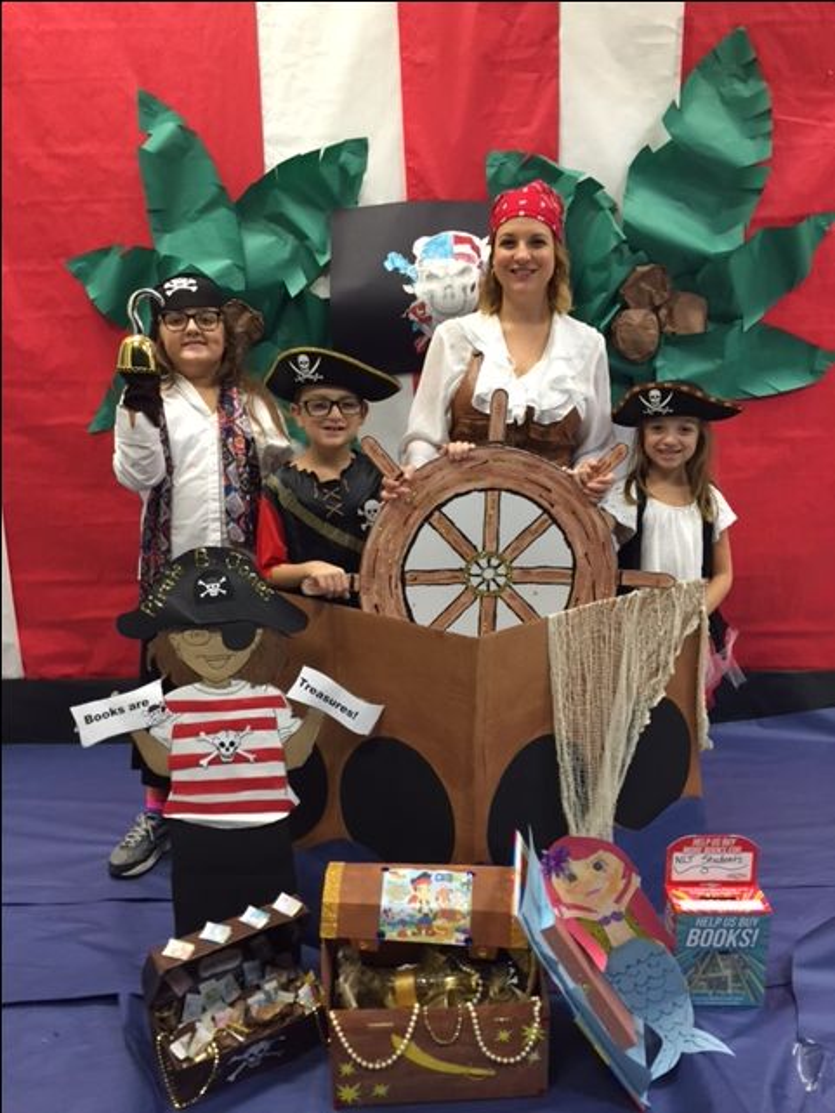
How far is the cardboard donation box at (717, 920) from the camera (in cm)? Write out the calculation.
Edges: (719, 833), (717, 1007)
Real size ≈ 28.8 cm
Apparent size = sqrt((719 - 717)^2 + (1007 - 833)^2) = 174 px
Focal length ≈ 960 px
Depth = focal length * real size / apparent size = 960 * 28.8 / 174 = 158.9 cm
